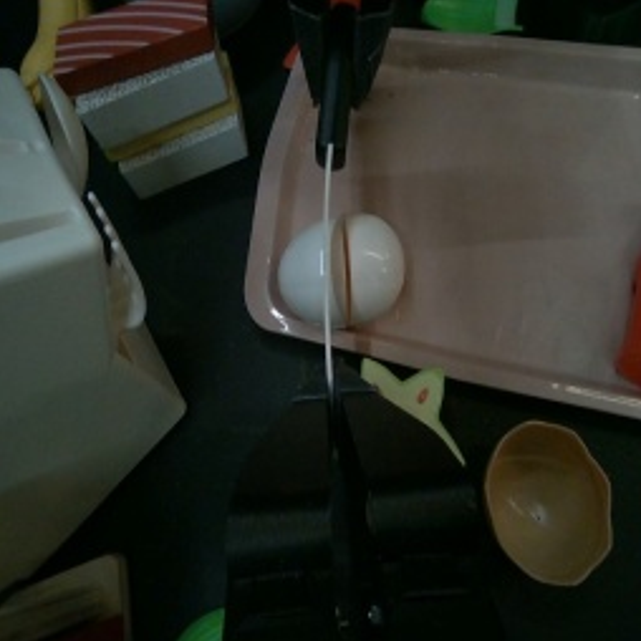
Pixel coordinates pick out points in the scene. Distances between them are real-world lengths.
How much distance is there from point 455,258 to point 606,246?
0.078 metres

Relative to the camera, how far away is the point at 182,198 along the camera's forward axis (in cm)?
24.5

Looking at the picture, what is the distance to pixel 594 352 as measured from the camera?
195 millimetres

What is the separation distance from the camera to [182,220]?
0.241m

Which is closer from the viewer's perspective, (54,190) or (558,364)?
(54,190)

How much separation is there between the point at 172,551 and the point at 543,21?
12.32 inches

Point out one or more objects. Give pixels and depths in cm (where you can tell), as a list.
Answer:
- knife blade (329, 271)
- pink tray (500, 225): 21.6 cm

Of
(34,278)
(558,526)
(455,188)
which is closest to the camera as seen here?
(34,278)

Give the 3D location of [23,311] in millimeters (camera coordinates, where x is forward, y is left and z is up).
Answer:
(108, 81, 2)

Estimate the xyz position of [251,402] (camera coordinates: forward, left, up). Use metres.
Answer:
(0.209, 0.037, -0.033)

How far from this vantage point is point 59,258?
0.106 metres

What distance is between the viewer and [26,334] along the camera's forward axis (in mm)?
112

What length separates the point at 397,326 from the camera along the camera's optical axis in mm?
211

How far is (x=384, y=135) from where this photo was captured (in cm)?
23.8

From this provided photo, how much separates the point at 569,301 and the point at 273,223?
0.522 ft

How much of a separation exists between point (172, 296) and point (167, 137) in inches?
2.71

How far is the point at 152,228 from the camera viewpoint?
9.55 inches

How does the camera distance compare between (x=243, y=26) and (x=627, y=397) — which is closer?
(x=627, y=397)
